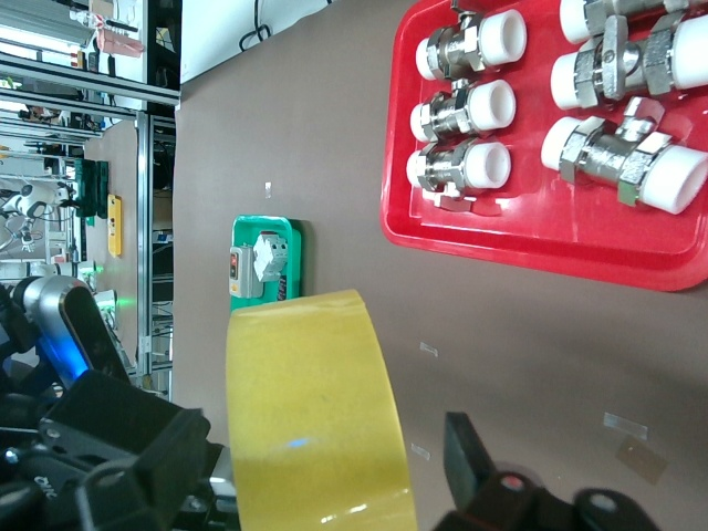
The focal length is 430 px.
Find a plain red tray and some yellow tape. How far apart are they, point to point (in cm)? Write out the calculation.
Plain red tray: pixel (544, 224), depth: about 37.5 cm
Yellow tape: pixel (318, 453), depth: about 13.5 cm
Gap across the image: about 20.2 cm
Depth gap = 37.5 - 13.5 = 24.0 cm
Straight-line distance = sqrt(gap across the image^2 + depth gap^2) = sqrt(20.2^2 + 24.0^2) = 31.4 cm
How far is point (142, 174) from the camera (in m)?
1.861
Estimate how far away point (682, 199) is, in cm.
27.3
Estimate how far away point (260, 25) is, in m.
0.835
